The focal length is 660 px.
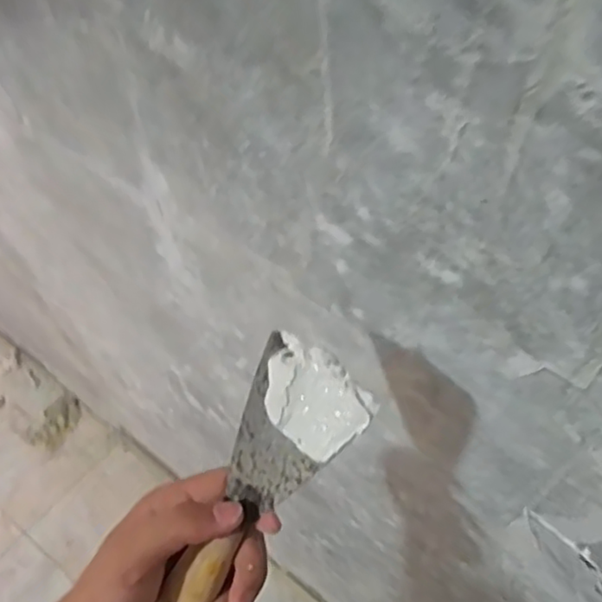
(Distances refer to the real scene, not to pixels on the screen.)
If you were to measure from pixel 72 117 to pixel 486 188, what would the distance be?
0.338 meters

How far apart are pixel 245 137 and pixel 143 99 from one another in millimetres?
82

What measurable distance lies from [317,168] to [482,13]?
0.126 metres

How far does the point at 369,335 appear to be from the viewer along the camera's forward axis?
1.303ft

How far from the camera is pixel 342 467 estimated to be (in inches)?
23.76

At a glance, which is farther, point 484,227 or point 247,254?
point 247,254

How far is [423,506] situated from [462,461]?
0.432ft

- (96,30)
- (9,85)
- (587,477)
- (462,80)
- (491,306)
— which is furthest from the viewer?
(9,85)

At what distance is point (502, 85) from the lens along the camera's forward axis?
0.713 feet

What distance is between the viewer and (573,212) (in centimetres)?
23.1

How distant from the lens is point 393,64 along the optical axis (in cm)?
24.2

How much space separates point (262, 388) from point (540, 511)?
7.68 inches

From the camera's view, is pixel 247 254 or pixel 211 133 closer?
pixel 211 133

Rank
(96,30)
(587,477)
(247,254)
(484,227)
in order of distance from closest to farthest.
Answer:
(484,227)
(587,477)
(96,30)
(247,254)

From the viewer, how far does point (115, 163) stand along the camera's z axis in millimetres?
483

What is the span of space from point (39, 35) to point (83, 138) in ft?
0.294

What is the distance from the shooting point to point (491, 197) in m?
0.253

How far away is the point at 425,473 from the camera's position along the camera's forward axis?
485 mm

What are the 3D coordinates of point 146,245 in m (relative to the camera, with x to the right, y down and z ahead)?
(-0.126, -0.044, 0.557)

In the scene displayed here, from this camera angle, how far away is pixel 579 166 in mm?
217

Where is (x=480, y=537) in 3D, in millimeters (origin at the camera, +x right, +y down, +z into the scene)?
(141, 186, 498)

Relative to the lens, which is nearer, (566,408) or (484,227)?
(484,227)

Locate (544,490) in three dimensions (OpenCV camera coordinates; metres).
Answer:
(0.145, 0.113, 0.377)
